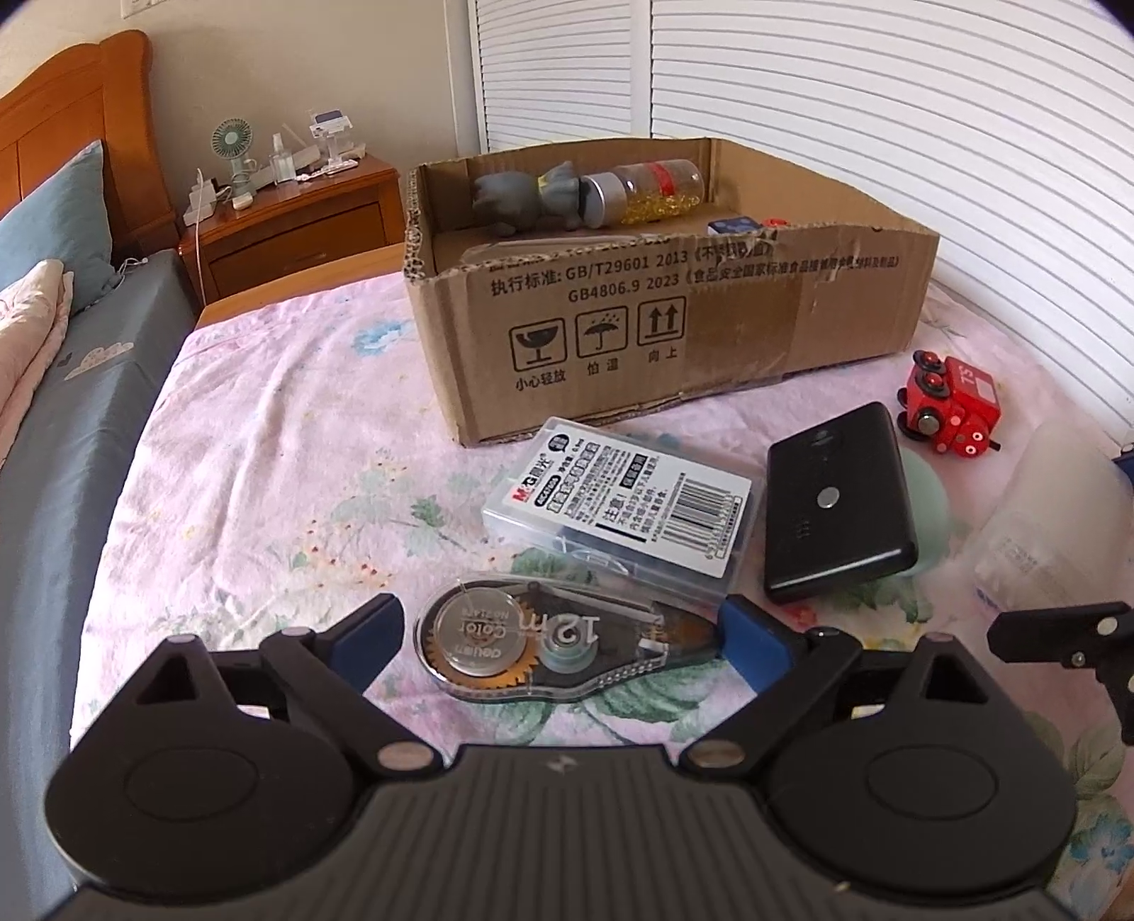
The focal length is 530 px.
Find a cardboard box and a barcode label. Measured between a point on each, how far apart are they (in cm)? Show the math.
Cardboard box: pixel (604, 331), depth ~ 18.8 cm
Barcode label: pixel (702, 516), depth ~ 17.0 cm
Gap across the image ~ 7.3 cm
Depth gap = 18.8 - 17.0 = 1.8 cm
Total distance = sqrt(gap across the image**2 + depth gap**2) = sqrt(7.3**2 + 1.8**2) = 7.5 cm
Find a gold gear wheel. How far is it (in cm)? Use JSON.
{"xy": [514, 676], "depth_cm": 13.9}
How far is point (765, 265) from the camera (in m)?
0.18
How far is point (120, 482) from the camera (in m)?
0.41
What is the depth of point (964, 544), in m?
0.16
